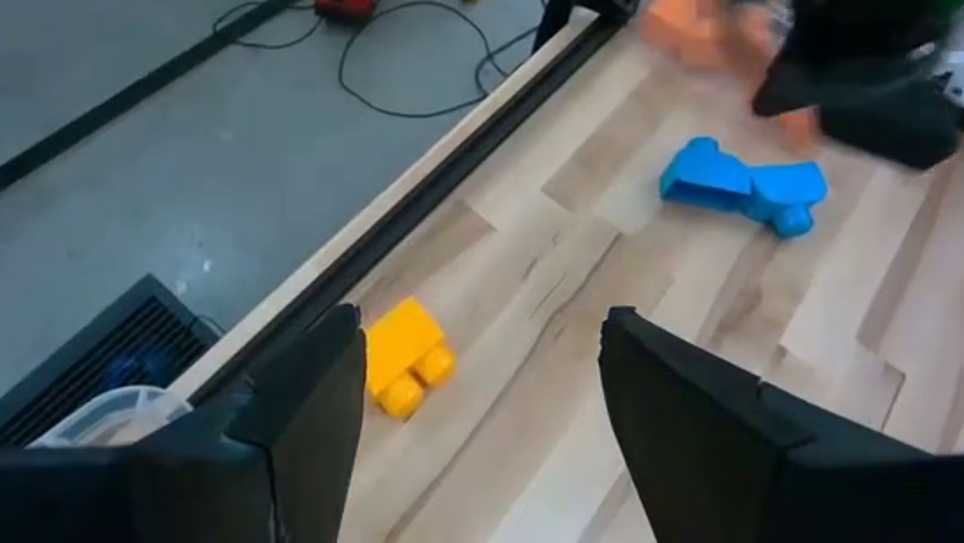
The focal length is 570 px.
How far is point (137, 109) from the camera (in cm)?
153.2
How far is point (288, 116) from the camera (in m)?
1.546
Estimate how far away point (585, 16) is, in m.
0.574
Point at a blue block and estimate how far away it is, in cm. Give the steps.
Pixel: (773, 192)
Edges: (674, 160), (813, 204)
Apparent span = sqrt((813 - 674)^2 + (204 - 160)^2) = 146 px
Physical span: about 11.7 cm
Depth = focal length * physical span / apparent span = 570 * 11.7 / 146 = 45.7 cm
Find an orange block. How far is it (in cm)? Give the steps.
Pixel: (671, 13)
Edges: (652, 3), (693, 25)
Apparent span = sqrt((693 - 652)^2 + (25 - 3)^2) = 47 px
Physical span: about 4.2 cm
Depth = focal length * physical span / apparent span = 570 * 4.2 / 47 = 50.9 cm
